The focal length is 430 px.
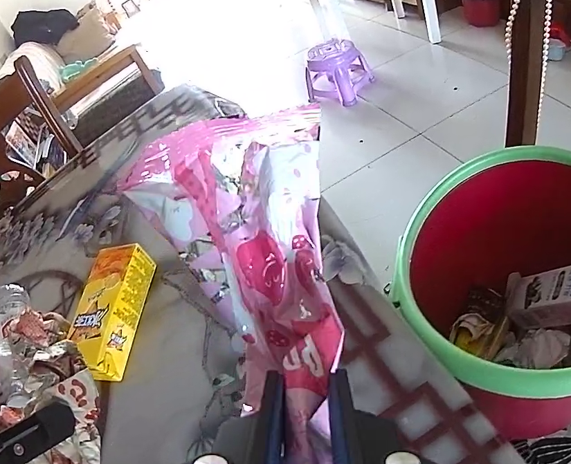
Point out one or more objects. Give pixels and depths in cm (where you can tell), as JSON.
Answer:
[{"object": "red bin", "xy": [531, 272]}, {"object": "pink wrapper", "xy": [268, 237], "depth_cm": 11.3}]

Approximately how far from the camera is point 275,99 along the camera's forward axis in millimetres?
2087

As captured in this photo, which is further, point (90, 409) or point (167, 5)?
point (167, 5)

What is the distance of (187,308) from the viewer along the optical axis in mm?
374

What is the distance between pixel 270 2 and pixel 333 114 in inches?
83.99

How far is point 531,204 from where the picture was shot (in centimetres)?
38.6

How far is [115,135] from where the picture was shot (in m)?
0.69

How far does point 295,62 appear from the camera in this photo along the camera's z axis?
2.30 meters

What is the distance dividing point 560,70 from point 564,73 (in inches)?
0.99

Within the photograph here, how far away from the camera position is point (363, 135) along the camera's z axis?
1.65m

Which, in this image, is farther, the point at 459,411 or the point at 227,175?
the point at 459,411

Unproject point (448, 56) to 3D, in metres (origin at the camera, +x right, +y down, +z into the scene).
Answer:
(0.778, -0.876, 1.851)

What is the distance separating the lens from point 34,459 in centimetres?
15.8

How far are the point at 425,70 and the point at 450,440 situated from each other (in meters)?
1.91

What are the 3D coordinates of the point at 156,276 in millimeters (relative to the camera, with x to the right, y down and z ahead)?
(-132, 43, 419)

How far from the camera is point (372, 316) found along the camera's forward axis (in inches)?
11.69

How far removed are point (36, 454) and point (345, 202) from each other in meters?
1.34
